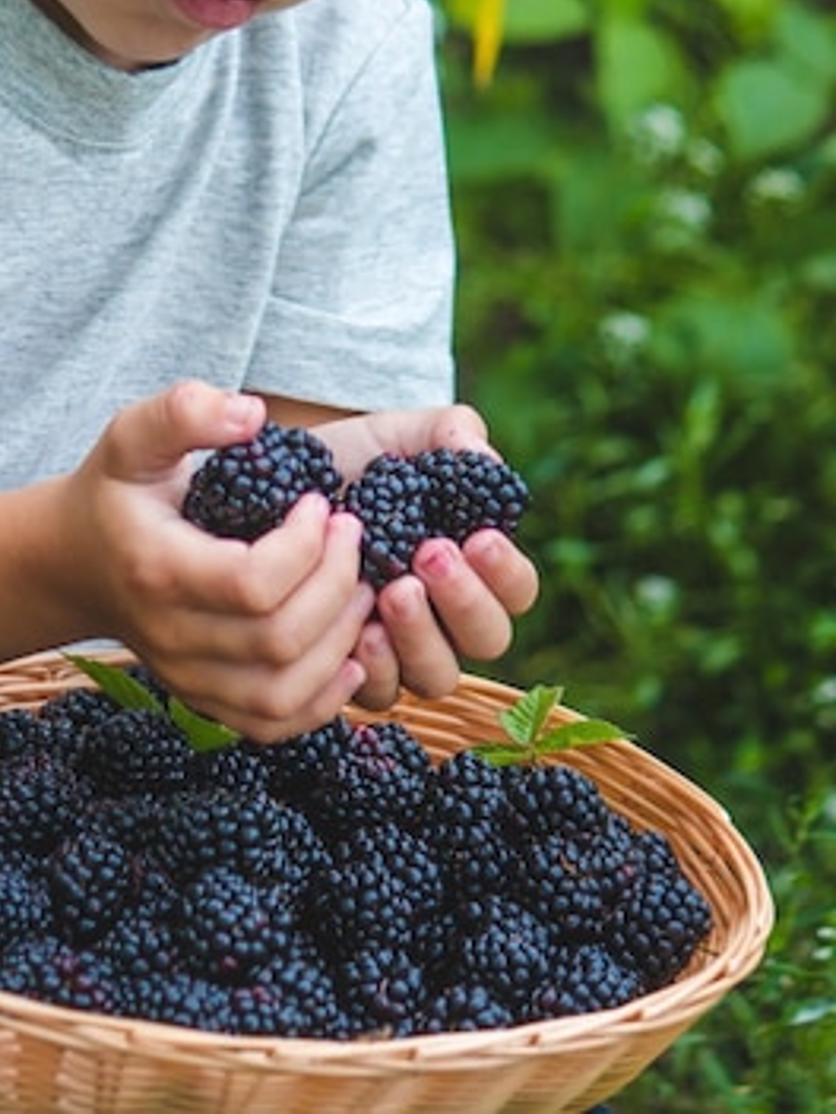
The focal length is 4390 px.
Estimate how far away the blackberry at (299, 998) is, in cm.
105.6
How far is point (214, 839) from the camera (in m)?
1.098
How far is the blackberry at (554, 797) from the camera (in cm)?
113.2
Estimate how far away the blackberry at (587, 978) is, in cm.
107.3
